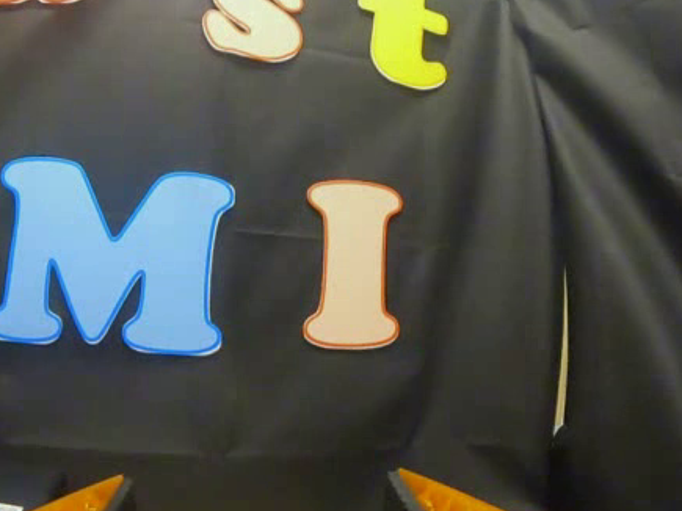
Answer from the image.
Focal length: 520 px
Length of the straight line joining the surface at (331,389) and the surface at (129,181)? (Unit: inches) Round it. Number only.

18

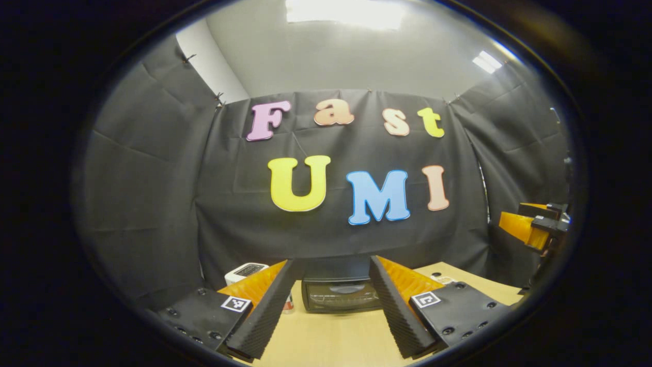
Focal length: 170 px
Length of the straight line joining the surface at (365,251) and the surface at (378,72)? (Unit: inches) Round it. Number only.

91

